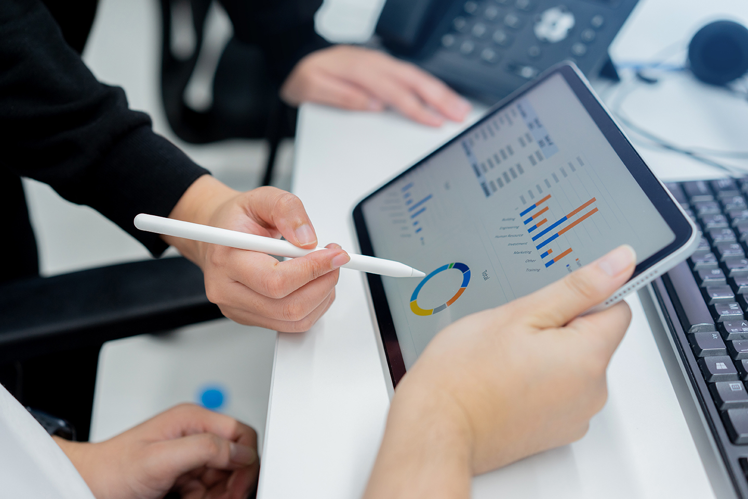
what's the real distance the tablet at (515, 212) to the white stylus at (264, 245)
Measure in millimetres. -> About 145 mm apart.
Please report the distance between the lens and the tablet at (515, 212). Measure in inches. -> It's about 13 in away.
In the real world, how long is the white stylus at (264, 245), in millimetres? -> I'd guess 162 mm.
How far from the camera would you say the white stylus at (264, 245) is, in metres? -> The depth is 0.33 m.
